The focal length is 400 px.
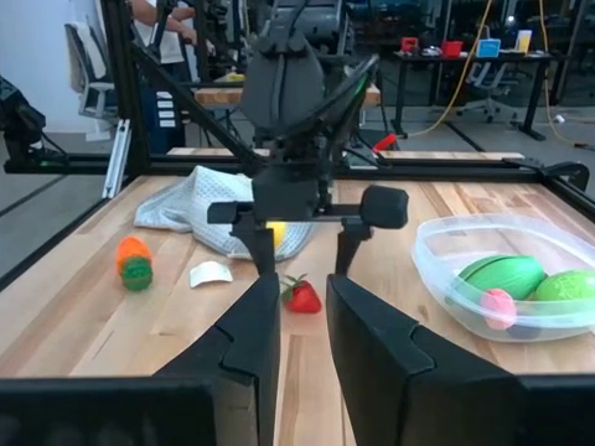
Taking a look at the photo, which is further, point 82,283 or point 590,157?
point 590,157

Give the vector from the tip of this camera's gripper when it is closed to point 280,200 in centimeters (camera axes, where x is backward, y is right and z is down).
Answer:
(-23.3, -1.9, -3.8)

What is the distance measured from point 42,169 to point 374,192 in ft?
2.358

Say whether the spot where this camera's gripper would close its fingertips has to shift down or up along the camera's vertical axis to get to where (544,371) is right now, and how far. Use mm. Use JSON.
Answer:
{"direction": "down", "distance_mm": 102}

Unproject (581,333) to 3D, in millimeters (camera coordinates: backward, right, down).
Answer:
(-378, 257, 101)

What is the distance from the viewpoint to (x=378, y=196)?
35.5cm

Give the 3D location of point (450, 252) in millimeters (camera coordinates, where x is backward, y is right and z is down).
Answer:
(-479, 177, 34)

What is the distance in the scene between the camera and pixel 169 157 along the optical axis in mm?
795

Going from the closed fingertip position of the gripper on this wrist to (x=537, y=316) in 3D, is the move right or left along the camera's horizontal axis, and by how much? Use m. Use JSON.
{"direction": "right", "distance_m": 0.193}

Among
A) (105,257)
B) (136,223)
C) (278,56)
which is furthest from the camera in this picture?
(136,223)

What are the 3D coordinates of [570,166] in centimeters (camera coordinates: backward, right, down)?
(-70.0, 45.8, -9.5)

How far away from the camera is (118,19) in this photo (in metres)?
0.642

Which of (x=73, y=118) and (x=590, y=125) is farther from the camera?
(x=590, y=125)

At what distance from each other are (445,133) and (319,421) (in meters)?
4.002

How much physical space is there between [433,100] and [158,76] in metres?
4.136

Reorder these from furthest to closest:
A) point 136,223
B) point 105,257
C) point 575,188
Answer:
point 575,188 → point 136,223 → point 105,257

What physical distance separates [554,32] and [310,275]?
4.501m

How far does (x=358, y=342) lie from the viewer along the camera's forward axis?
0.083 metres

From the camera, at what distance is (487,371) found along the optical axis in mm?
62

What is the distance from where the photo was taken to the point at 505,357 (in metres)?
0.351

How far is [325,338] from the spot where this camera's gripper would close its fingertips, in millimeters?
271

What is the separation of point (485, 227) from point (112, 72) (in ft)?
2.083

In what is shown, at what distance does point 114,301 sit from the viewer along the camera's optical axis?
1.342ft

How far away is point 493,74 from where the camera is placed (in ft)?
13.190

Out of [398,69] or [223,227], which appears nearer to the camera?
[223,227]

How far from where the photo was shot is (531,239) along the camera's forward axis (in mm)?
481

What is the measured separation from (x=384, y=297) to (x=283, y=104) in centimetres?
23.5
